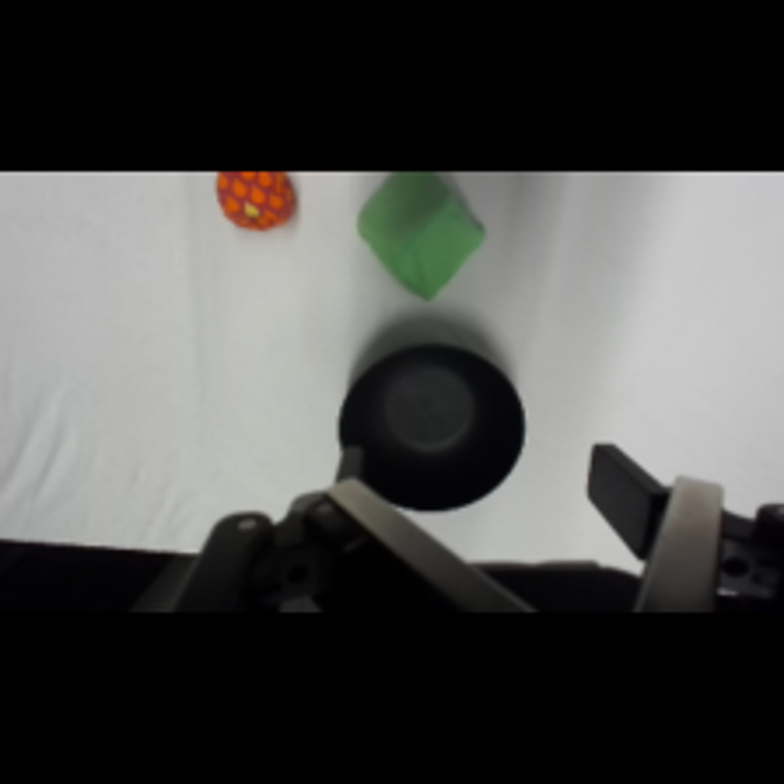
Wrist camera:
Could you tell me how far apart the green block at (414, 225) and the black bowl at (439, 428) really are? 21.1 centimeters
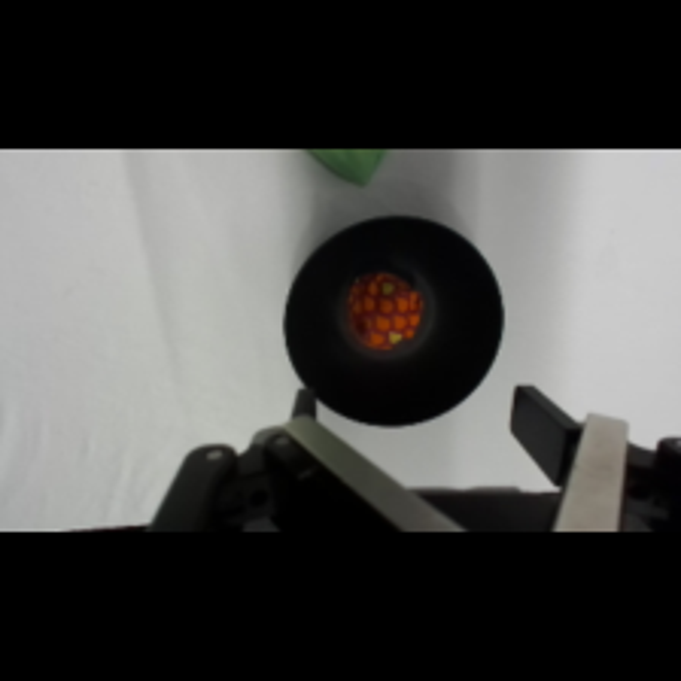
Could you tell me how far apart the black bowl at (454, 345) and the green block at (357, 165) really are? 17.8 centimeters
